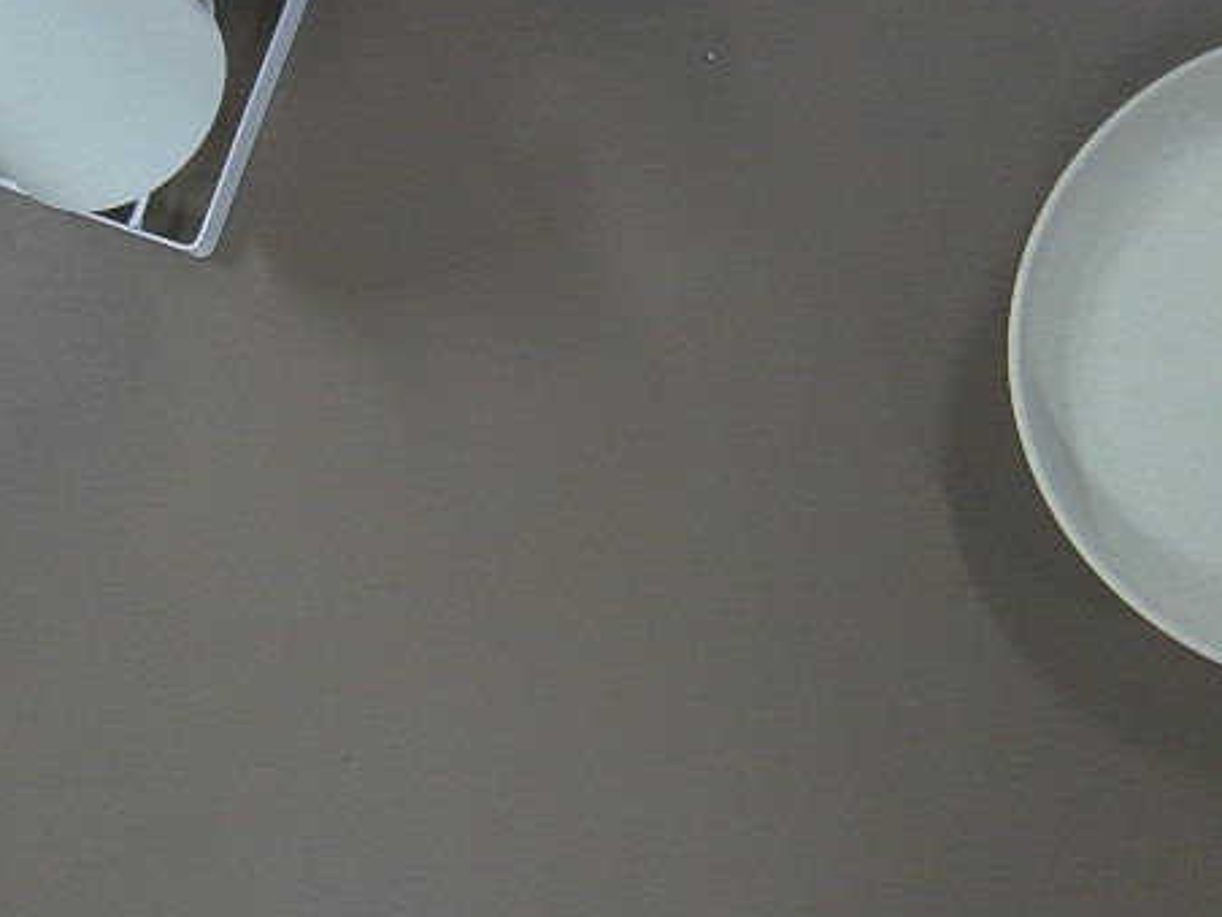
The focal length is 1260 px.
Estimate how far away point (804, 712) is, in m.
0.40
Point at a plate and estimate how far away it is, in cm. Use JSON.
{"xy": [1201, 350], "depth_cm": 39.5}
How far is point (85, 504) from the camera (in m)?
0.44
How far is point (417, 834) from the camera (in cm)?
41.8
